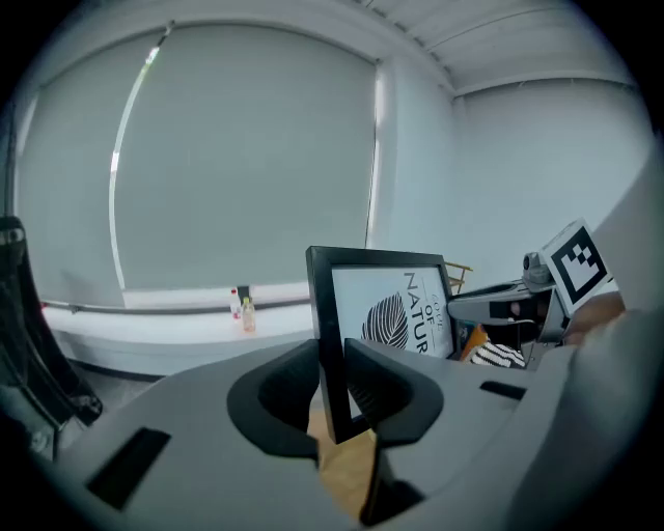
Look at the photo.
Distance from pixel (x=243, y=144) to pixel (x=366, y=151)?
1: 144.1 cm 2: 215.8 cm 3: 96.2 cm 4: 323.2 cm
3
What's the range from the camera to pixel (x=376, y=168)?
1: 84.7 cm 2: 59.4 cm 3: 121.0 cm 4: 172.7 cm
3
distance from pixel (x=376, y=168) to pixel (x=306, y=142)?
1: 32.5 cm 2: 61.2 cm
2
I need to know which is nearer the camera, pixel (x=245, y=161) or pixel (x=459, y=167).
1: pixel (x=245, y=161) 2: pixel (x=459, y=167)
1
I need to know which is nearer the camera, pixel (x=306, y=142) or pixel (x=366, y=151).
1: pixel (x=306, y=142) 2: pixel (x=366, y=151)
1
